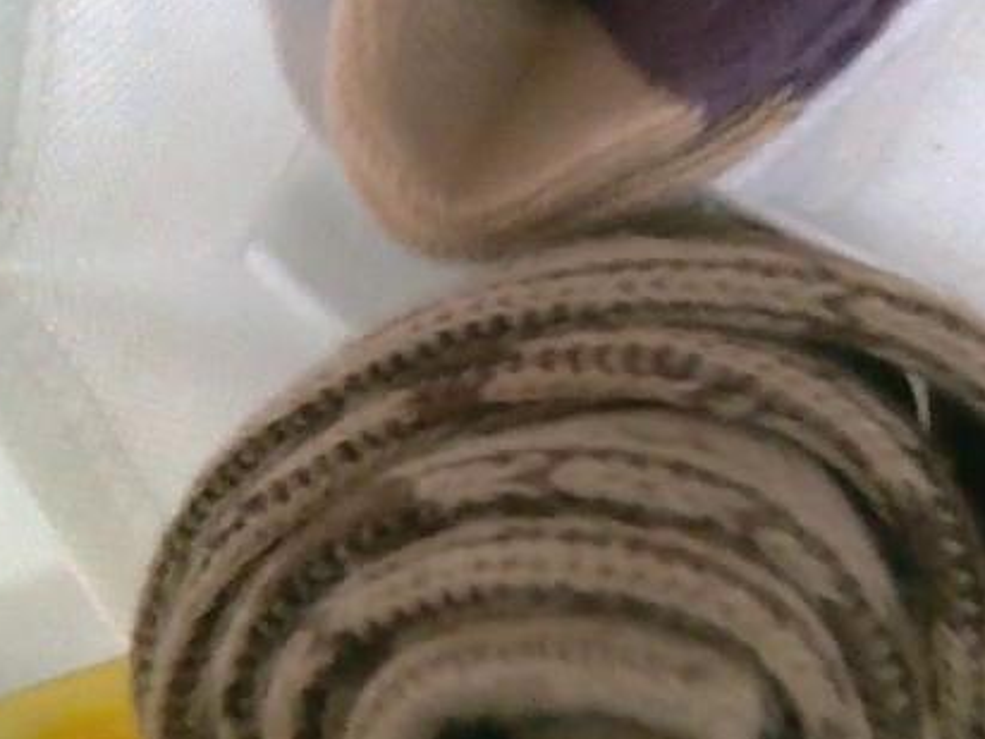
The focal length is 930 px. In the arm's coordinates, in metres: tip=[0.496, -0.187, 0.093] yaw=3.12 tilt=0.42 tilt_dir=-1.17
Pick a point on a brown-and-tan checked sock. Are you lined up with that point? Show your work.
Brown-and-tan checked sock: pixel (646, 512)
Where the gripper would land: (599, 639)
Error right in the picture ≈ 0.009 m
Error up in the picture ≈ 0.025 m
Picture right, in the arm's axes = (cos(yaw), sin(yaw)) = (cos(3.12), sin(3.12)) = (-1.000, 0.022)
Picture up, in the arm's axes = (-sin(yaw), cos(yaw)) = (-0.022, -1.000)
Move = error right × picture right + error up × picture up = 0.009 × (-1.000, 0.022) + 0.025 × (-0.022, -1.000) = (-0.010, -0.025) m
Target = tip + move = (0.496, -0.187) + (-0.010, -0.025) = (0.486, -0.212) m
Length of the move = √((-0.010)² + (-0.025)²) = 0.027 m
Lined up (within 0.02 m)? 0.027 ≥ 0.02, so no
